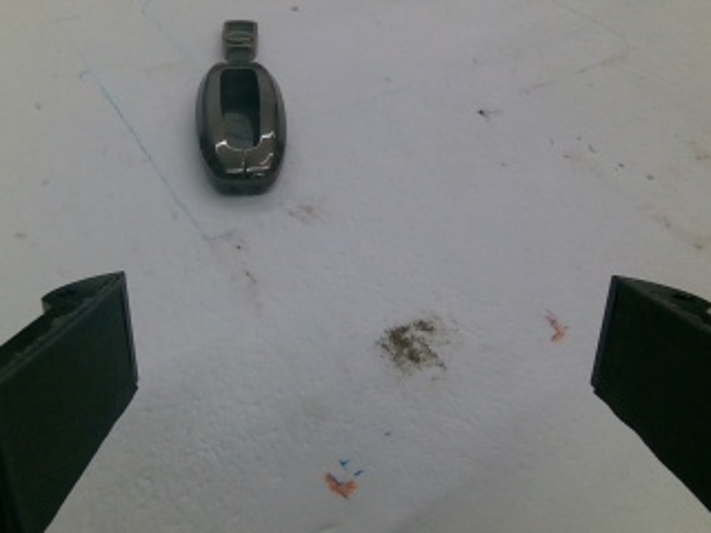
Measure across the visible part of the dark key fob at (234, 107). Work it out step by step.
Real span ≈ 3.9 cm
Edges: (198, 107), (283, 107)
Span in pixels = 283 - 198 = 85 px
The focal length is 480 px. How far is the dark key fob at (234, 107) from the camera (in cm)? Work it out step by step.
Distance from the camera = focal length · real span / span in pixels = 480 · 3.9 / 85 = 22.0 cm
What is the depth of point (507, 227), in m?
0.208
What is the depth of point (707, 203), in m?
0.229
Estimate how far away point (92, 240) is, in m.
0.188
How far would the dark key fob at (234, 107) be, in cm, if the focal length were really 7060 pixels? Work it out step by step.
Distance from the camera = focal length · real span / span in pixels = 7060 · 3.9 / 85 = 323.9 cm
